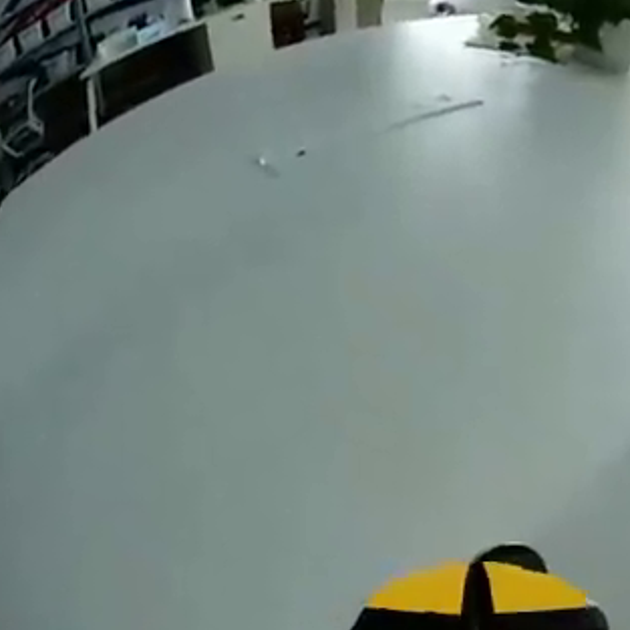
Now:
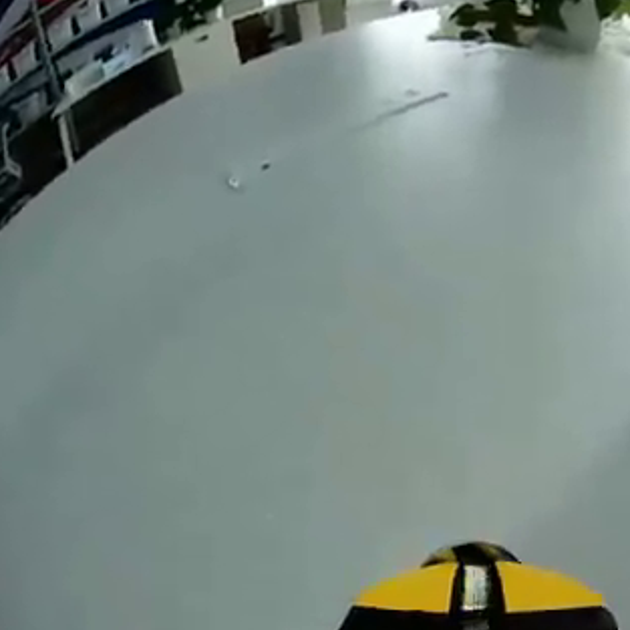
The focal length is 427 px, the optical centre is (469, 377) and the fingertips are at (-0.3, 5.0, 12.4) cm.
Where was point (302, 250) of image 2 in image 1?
[331, 241]
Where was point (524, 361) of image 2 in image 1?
[539, 372]
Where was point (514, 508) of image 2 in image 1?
[520, 515]
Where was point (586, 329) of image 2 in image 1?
[600, 346]
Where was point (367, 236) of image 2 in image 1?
[395, 235]
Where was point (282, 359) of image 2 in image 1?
[304, 347]
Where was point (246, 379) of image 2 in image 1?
[266, 364]
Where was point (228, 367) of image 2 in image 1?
[248, 350]
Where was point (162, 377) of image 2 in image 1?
[178, 354]
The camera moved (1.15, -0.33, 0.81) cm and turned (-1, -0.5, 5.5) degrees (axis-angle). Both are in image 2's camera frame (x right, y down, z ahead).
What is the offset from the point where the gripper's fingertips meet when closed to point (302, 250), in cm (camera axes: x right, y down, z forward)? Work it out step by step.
In image 1: (331, 241)
Lens distortion: too large to triangulate
Depth ≈ 30.0 cm
Right of the camera ≈ -12.8 cm
Down from the camera ≈ -9.7 cm
Offset = (right, down, depth) − fingertips = (-12.8, -9.7, 30.0) − (-0.3, 5.0, 12.4) = (-12.5, -14.7, 17.6) cm
Would the fingertips close on that exact spot? no
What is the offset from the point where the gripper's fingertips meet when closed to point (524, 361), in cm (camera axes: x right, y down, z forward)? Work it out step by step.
In image 1: (539, 372)
Lens distortion: small
Without the rotation = (539, 372) rotated by (1, 0.5, -5.5) degrees = (542, 358)
Parallax in x = 542 − 524 = 18 px
Pixels from centre = 542 − 469 = 73 px
Depth = (focal length × move right − pixels from centre × move ahead) / parallax = (427 × 1.15 − 73 × 0.81) / 18 = (491.05 − 59.13) / 18 = 431.92 / 18 = 24.0 cm
Right of the camera = (x − centre x) × depth / focal length = (524 − 469) × 24.0 / 427 = 3.1 cm
Down from the camera = (y − centre y) × depth / focal length = (361 − 377) × 24.0 / 427 = -0.9 cm
Offset = (right, down, depth) − fingertips = (3.1, -0.9, 24.0) − (-0.3, 5.0, 12.4) = (3.4, -5.9, 11.6) cm
Would the fingertips close on that exact spot? no
